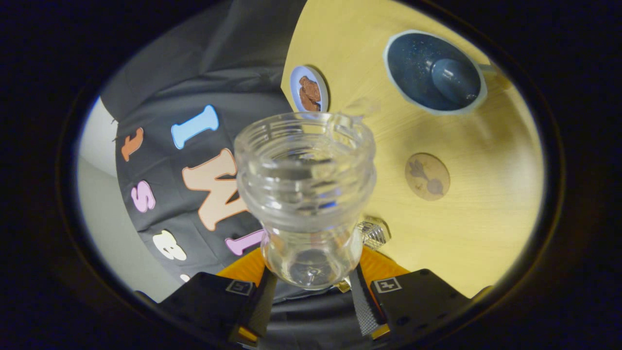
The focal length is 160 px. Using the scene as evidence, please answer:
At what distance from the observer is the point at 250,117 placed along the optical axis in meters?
0.654

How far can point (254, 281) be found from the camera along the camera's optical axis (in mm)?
77

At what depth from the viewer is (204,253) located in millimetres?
616

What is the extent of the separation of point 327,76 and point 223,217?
0.747 m

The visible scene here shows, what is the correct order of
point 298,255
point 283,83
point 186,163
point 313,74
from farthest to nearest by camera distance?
1. point 186,163
2. point 283,83
3. point 313,74
4. point 298,255

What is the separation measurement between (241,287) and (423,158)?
0.267 meters

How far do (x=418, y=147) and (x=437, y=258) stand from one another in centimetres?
26.2

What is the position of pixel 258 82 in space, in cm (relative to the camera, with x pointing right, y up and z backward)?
(-29.3, 58.4, -63.4)

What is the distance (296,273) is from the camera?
0.091m

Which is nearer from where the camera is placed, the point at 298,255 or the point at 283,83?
the point at 298,255

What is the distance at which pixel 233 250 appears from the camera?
25.81 inches

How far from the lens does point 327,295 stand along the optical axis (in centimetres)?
65.4

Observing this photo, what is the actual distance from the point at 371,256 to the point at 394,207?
0.230m

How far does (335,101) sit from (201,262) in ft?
3.427

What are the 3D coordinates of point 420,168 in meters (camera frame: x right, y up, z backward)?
(0.164, 0.022, -0.210)

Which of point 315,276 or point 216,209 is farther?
point 216,209

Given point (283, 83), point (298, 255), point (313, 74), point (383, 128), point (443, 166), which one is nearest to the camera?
point (298, 255)

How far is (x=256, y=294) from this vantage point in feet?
0.207

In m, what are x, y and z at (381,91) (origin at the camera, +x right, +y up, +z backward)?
(0.106, 0.165, -0.199)

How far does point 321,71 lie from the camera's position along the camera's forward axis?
286 mm

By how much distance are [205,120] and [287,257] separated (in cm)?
83.8

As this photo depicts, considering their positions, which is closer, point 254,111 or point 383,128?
point 383,128

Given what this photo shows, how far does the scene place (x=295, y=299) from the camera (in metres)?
0.660
